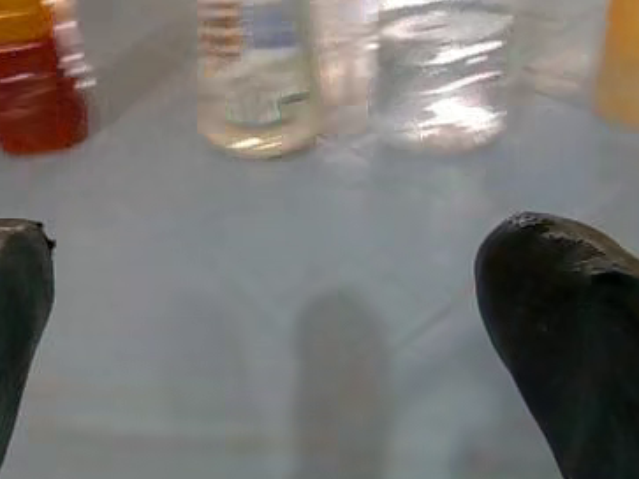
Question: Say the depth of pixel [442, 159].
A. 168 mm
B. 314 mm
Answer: B

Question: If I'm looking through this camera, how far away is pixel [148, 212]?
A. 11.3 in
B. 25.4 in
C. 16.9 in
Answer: A

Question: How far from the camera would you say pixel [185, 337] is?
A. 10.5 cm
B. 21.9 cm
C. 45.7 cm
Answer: B

